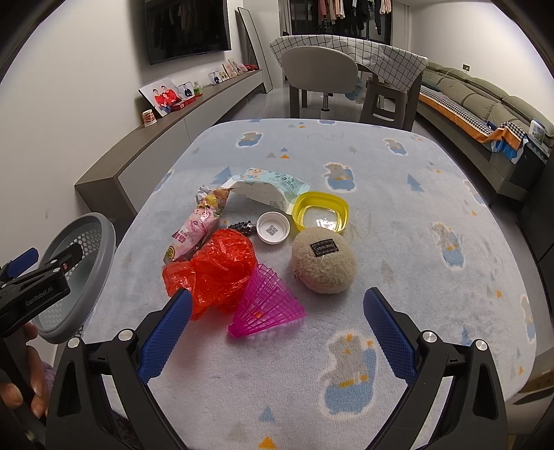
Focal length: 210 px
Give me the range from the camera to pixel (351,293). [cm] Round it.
21 cm
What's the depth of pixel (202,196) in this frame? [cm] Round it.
28 cm
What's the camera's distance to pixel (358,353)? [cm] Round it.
17 cm
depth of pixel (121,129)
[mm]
779 mm
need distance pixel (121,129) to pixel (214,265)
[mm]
1128 mm
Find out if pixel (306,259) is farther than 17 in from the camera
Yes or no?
No
